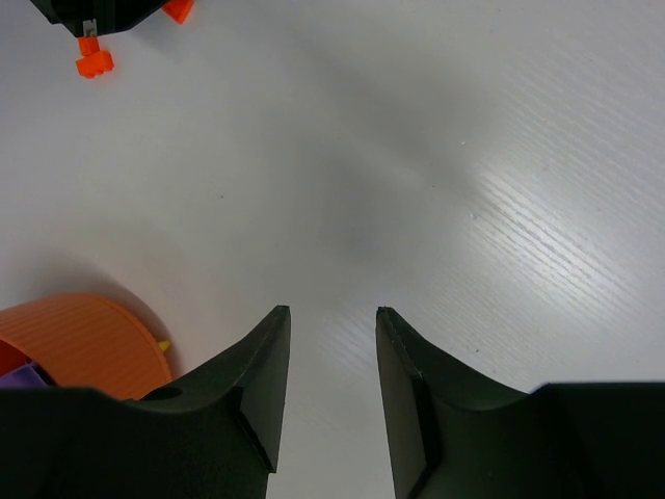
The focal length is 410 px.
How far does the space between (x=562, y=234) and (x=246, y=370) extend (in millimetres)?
210

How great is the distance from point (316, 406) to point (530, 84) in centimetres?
24.7

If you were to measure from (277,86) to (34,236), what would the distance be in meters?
0.236

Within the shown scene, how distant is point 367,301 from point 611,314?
5.65 inches

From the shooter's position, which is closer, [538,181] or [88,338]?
[538,181]

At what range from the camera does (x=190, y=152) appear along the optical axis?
0.276 m

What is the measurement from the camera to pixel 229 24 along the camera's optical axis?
252mm

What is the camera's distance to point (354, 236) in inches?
10.28

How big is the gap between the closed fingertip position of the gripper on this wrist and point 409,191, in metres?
0.123

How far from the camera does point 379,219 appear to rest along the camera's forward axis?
0.255 metres

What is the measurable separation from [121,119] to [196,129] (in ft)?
0.197

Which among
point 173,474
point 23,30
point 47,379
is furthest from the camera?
point 23,30

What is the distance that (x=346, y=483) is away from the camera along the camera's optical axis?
30.2cm

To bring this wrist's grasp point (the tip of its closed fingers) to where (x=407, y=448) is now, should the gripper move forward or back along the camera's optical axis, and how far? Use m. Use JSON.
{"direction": "back", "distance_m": 0.064}

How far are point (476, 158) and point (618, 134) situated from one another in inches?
2.88

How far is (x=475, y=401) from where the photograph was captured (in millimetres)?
64

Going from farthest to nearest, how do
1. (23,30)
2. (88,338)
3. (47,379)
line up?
(23,30) → (88,338) → (47,379)

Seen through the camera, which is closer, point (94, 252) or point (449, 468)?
point (449, 468)

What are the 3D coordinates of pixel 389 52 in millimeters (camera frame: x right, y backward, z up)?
(28, -233, 116)

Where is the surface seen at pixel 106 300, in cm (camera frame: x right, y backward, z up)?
(-17.0, -29.6, -3.4)

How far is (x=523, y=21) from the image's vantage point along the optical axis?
0.215 m

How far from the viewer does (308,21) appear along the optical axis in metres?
0.240

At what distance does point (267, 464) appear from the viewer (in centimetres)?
9.6

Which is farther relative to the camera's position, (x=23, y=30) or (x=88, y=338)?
(x=23, y=30)

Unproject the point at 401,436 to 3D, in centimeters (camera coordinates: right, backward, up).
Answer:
(1.4, -9.3, -4.2)

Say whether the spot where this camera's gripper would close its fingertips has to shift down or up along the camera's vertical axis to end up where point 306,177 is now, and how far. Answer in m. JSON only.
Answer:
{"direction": "up", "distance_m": 0.071}

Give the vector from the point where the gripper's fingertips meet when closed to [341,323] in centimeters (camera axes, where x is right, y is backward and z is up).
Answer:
(0.4, -12.7, -2.5)
